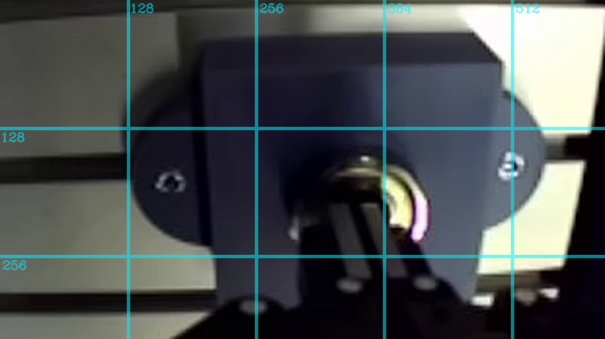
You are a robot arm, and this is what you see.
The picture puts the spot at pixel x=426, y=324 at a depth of 0.126 m.
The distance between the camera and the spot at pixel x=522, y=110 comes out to 0.206 m.
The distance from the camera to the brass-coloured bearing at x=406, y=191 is 0.188 m.
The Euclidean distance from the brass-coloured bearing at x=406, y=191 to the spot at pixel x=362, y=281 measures 0.052 m.
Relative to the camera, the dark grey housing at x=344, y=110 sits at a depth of 0.182 m.
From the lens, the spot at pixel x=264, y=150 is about 0.185 m away.
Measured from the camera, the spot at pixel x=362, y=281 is 0.140 m away.
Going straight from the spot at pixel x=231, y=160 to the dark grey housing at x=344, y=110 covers 0.031 m.
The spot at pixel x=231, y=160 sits 0.185 m from the camera.
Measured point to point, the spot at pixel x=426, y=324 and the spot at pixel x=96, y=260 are 0.131 m apart.
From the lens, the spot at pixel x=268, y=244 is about 0.198 m away.
